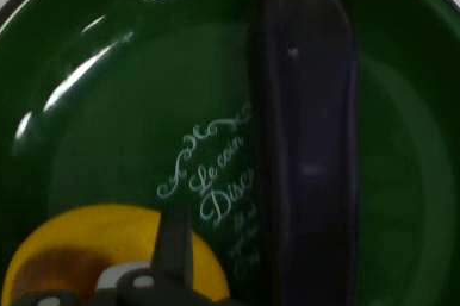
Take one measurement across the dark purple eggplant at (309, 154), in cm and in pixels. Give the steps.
Real size ≈ 3.7 cm
Opposite edges: (258, 154), (356, 154)
Apparent size = 356 − 258 = 98 px
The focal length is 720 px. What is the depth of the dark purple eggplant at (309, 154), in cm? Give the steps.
Distance = focal length × real size / apparent size = 720 × 3.7 / 98 = 27.2 cm
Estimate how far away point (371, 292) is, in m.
0.283
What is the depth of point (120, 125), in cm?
29.7
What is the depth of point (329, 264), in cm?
25.3
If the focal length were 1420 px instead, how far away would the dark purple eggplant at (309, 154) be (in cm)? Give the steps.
Distance = focal length × real size / apparent size = 1420 × 3.7 / 98 = 53.6 cm
